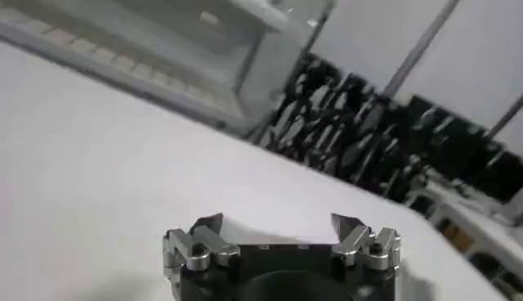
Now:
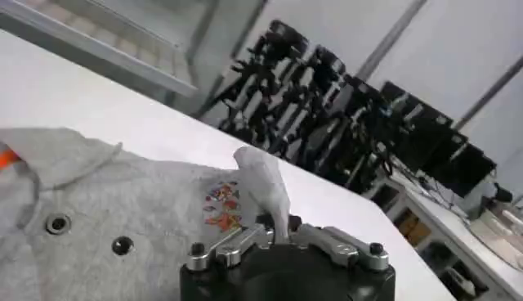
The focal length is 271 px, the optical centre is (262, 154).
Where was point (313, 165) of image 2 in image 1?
[350, 180]
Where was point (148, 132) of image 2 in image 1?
[243, 165]
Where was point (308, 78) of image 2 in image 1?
[342, 102]
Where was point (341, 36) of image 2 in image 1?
[366, 58]
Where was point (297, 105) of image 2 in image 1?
[332, 126]
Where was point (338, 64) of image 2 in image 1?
[368, 87]
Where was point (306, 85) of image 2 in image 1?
[340, 108]
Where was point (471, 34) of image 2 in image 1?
[497, 43]
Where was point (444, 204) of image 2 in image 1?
[486, 212]
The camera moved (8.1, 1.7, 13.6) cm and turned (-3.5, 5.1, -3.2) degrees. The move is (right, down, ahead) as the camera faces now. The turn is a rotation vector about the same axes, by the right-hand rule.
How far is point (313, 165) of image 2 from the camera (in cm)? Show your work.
Match in image 1: (350, 180)
Lens distortion: small
Corrected for the turn = (350, 180) rotated by (3.5, -5.1, 3.2) degrees = (323, 167)
Disparity in x = 323 - 313 = 10 px
Pixels from centre = 323 - 262 = 61 px
Depth = (focal length * move right - pixels from centre * move ahead) / disparity = (271 * 8.1 - 61 * 13.6) / 10 = (2195.1 - 829.6) / 10 = 1365.5 / 10 = 136.6 cm
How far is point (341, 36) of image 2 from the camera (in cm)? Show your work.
Match in image 1: (366, 58)
Lens distortion: small
Corrected for the turn = (366, 58) rotated by (3.5, -5.1, 3.2) degrees = (347, 48)
Disparity in y = 48 - 36 = 12 px
Pixels from centre = 48 - 154 = -106 px
Depth = (focal length * move down - pixels from centre * move ahead) / disparity = (271 * 1.7 - (-106) * 13.6) / 12 = (460.7 - (-1441.6)) / 12 = 1902.3 / 12 = 158.5 cm
